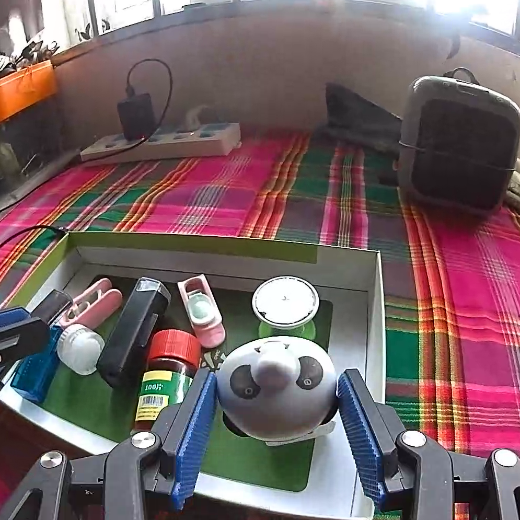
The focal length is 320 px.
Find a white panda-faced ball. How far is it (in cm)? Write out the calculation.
Position in the image: (277, 383)
Opposite edges: (218, 392), (335, 384)
Size in the image = sqrt((335 - 218)^2 + (392 - 384)^2) = 117 px
Actual size ≈ 4.3 cm
Depth = focal length * actual size / size in the image = 320 * 4.3 / 117 = 11.8 cm
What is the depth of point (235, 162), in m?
0.38
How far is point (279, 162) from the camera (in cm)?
36.9
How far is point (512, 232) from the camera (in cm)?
26.8
